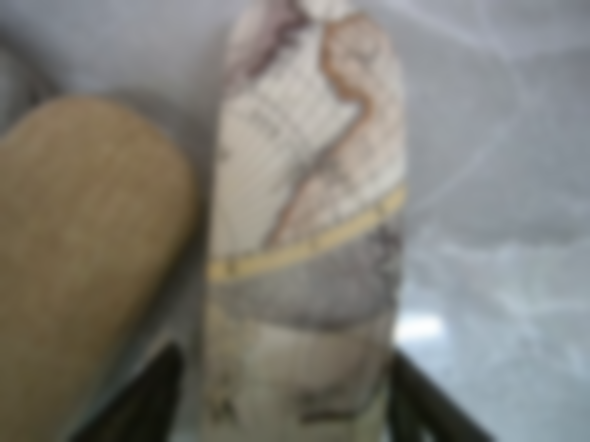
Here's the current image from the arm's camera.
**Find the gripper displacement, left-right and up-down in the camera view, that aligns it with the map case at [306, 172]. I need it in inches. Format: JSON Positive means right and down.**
{"right_in": 0, "down_in": -3}

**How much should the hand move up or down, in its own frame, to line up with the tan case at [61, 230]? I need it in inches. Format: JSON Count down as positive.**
{"down_in": -2}

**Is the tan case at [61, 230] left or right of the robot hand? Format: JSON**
{"answer": "left"}

